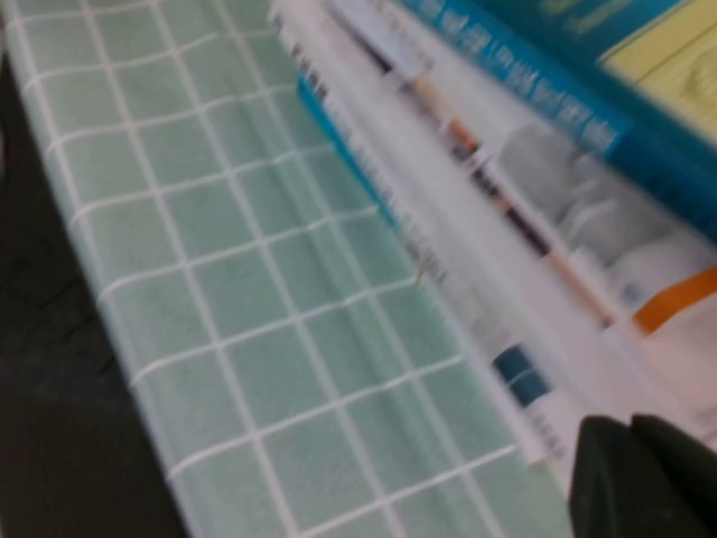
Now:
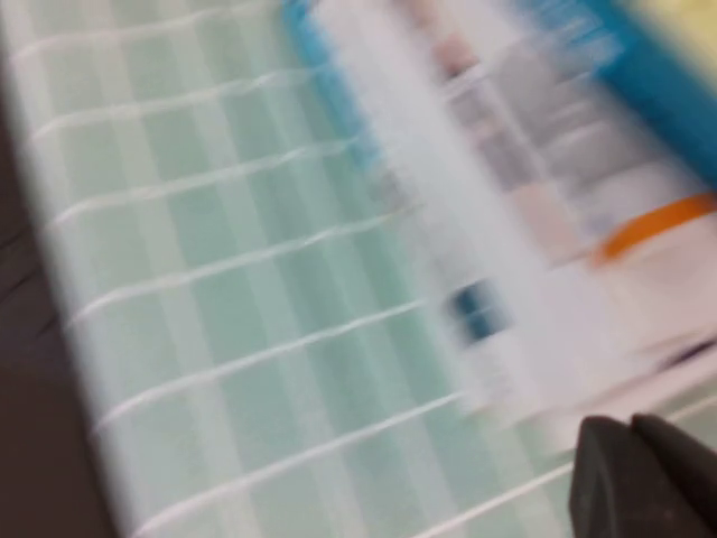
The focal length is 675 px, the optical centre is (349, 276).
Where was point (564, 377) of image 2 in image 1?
hidden
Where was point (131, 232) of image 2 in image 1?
[173, 303]
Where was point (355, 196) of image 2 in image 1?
[388, 257]
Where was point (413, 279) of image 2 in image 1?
[450, 339]
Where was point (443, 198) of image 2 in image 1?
[474, 265]
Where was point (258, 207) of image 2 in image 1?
[293, 273]
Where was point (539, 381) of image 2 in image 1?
hidden
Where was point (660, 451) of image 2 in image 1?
on the gripper
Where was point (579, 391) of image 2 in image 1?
hidden
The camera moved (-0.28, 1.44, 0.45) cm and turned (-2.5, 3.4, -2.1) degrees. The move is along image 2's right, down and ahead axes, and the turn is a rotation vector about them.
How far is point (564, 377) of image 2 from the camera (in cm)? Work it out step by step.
Match in image 1: hidden, so can't triangulate
Estimated depth ≈ 20.9 cm
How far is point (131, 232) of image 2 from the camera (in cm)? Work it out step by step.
Match in image 1: (173, 303)
Lens distortion: small
Corrected for the turn = (173, 303) rotated by (2.5, -3.4, 2.1) degrees = (129, 266)
Disparity in y = 266 - 232 = 34 px
Pixels from centre = 266 - 276 = -10 px
Depth = (focal length * move down - pixels from centre * move ahead) / disparity = (675 * 1.44 - (-10) * 0.45) / 34 = (972 - (-4.5)) / 34 = 976.5 / 34 = 28.7 cm
